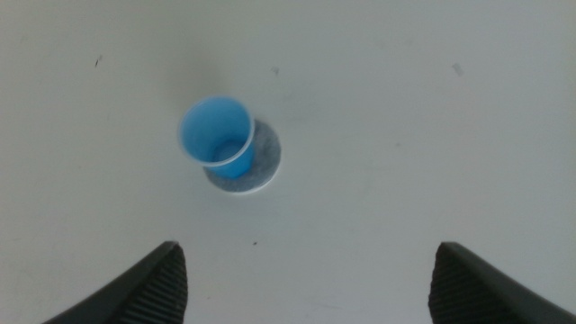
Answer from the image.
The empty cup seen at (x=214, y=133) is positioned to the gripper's left.
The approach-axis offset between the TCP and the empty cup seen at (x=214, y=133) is 31.1 centimeters.
